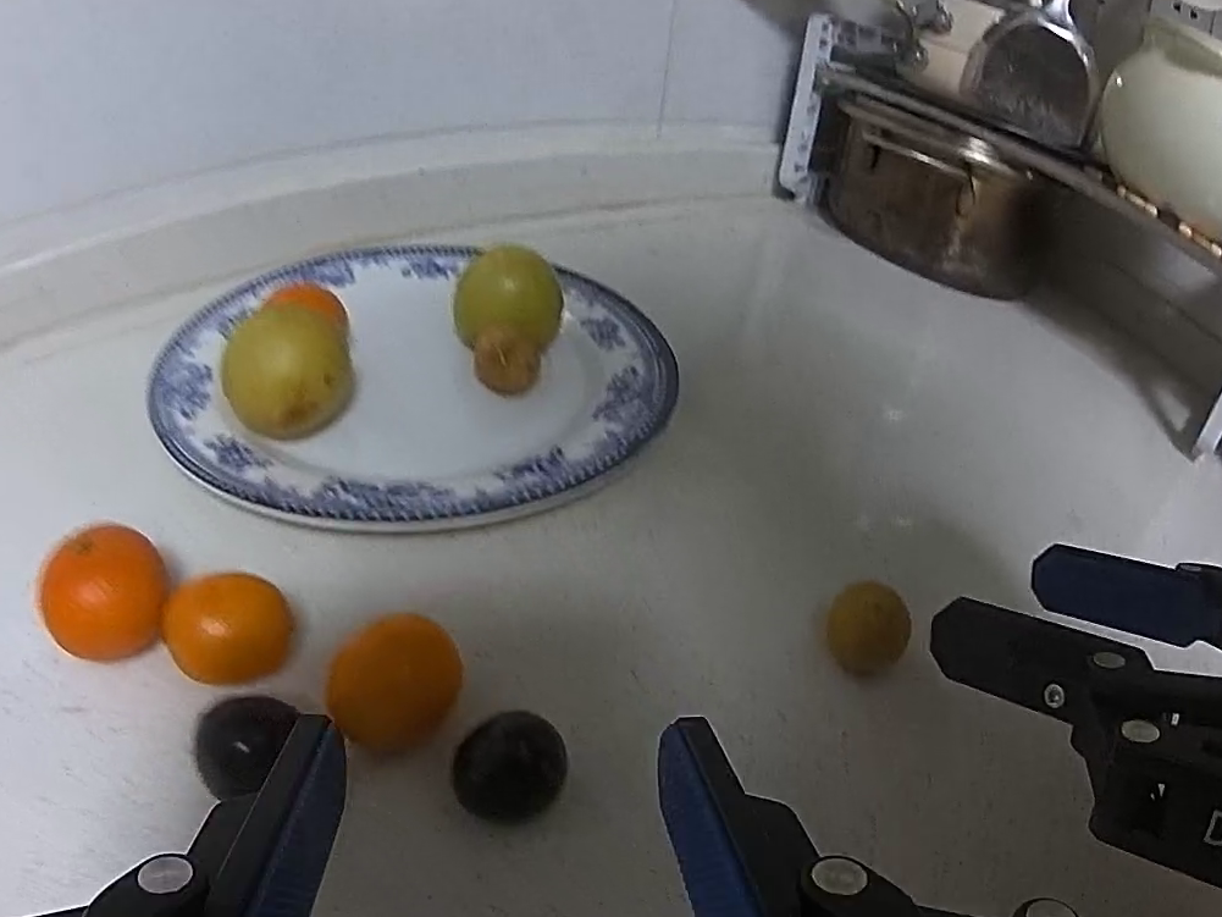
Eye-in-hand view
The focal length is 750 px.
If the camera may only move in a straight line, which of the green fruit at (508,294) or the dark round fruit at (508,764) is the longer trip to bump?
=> the green fruit
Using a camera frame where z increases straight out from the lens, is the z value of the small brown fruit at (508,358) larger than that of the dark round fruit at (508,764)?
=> yes
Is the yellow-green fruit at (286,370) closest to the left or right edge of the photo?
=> left
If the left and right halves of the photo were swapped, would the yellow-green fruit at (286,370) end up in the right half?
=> yes
